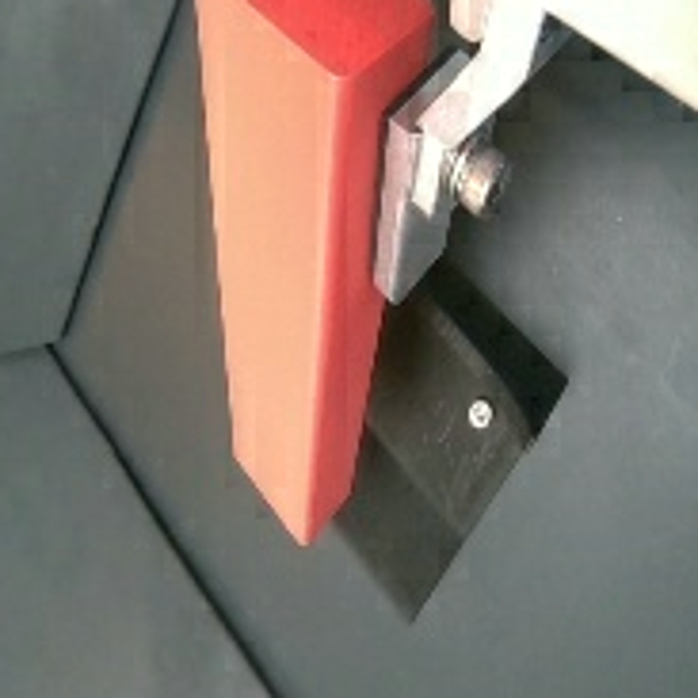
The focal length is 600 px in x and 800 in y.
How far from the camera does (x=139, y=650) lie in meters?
0.370

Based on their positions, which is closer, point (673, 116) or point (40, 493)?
point (673, 116)

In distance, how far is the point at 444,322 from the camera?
9.36 inches

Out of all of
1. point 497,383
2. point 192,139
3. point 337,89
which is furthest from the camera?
point 192,139

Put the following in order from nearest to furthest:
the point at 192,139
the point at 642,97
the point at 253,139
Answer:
the point at 253,139 → the point at 642,97 → the point at 192,139

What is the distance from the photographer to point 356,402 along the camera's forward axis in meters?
0.177

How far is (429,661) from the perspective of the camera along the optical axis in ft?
1.058

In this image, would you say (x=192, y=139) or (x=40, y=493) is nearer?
(x=192, y=139)

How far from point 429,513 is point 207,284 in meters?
0.166

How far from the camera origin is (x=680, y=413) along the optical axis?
0.837 ft

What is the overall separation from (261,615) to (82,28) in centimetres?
28.9

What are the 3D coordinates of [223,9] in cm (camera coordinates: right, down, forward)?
(-2.4, -4.9, 11.0)

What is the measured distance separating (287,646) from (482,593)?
12.8cm

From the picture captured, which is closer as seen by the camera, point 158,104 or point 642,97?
point 642,97

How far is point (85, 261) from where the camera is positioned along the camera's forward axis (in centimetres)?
40.6

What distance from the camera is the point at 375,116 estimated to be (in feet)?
0.352

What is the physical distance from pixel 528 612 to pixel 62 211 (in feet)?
1.091

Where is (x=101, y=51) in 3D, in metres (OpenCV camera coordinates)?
(-0.150, -0.135, 0.342)

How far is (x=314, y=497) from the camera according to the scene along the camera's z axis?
189 millimetres

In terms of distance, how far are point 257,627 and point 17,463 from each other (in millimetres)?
192

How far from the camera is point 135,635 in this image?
373mm

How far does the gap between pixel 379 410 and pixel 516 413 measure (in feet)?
0.337

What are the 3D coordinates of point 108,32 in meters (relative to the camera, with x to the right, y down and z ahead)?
(-0.144, -0.142, 0.338)
